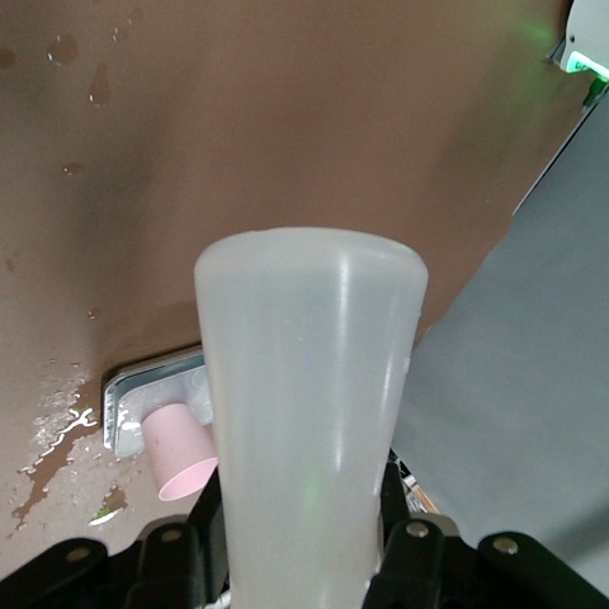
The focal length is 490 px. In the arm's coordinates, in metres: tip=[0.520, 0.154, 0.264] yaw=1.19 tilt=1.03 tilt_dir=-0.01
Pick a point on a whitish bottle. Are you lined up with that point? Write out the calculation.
Whitish bottle: at (311, 407)
Going straight down, the gripper lands at: (69, 68)
Gap right in the image: about 0.009 m
Gap up in the image: about 0.049 m, after correcting for the viewing angle (in raw pixels, the point is below the landing spot)
Image right, in the arm's axes = (cos(yaw), sin(yaw)) = (cos(1.19), sin(1.19)) = (0.372, 0.928)
Image up, in the arm's axes = (-sin(yaw), cos(yaw)) = (-0.928, 0.372)
Move = gap right * image right + gap up * image up = 0.009 * (0.372, 0.928) + 0.049 * (-0.928, 0.372) = (-0.042, 0.027) m
Goal = tip + move = (0.520, 0.154) + (-0.042, 0.027) = (0.478, 0.181) m
Length of the move = sqrt((-0.042)^2 + 0.027^2) = 0.050 m
Lined up (within 0.02 m)? 0.050 >= 0.02, so no
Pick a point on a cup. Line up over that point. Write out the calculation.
Cup: at (179, 452)
Going straight down, the gripper lands at: (69, 68)
Gap right in the image: about -0.081 m, after correcting for the viewing angle (in raw pixels, the point is right of the landing spot)
Gap up in the image: about -0.334 m
Image right, in the arm's axes = (cos(yaw), sin(yaw)) = (cos(1.19), sin(1.19)) = (0.372, 0.928)
Image up, in the arm's axes = (-sin(yaw), cos(yaw)) = (-0.928, 0.372)
Move = gap right * image right + gap up * image up = -0.081 * (0.372, 0.928) + (-0.334) * (-0.928, 0.372) = (0.280, -0.199) m
Goal = tip + move = (0.520, 0.154) + (0.280, -0.199) = (0.800, -0.045) m
Length of the move = sqrt(0.280^2 + (-0.199)^2) = 0.344 m
Already lined up (within 0.02 m)? 0.344 >= 0.02, so no
